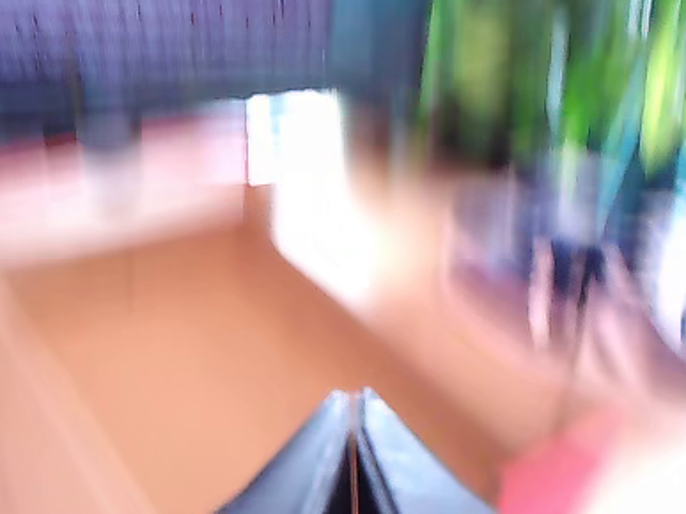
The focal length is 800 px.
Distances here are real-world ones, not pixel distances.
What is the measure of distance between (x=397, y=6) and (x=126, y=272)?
301 mm

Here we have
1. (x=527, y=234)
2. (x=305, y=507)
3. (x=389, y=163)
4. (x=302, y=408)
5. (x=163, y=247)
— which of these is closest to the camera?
(x=305, y=507)

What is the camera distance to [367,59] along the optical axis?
655mm

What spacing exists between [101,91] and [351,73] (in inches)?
8.14

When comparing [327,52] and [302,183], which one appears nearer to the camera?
[327,52]

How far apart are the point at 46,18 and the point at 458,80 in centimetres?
39.6

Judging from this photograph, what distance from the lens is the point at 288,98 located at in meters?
0.63

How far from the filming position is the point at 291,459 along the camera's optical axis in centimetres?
10.5

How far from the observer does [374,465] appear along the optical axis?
10.5cm

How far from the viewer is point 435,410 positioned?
537 millimetres

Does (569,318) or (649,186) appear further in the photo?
(649,186)

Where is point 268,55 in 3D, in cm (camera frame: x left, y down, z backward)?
(5.6, -15.2, -60.2)

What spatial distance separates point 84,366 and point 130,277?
0.329ft

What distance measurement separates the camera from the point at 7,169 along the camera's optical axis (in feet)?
1.70

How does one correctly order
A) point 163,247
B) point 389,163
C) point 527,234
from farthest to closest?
point 389,163, point 527,234, point 163,247

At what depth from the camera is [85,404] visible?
0.48 meters

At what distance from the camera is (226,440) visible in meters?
0.48

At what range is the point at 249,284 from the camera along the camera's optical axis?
0.61 metres

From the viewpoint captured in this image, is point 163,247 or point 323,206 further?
point 323,206

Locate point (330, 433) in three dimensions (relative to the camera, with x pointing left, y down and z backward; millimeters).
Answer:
(2, 25, -114)

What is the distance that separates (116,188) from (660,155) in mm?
552

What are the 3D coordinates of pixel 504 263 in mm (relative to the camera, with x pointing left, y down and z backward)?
(-137, 5, -683)

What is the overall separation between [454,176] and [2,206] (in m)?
0.47
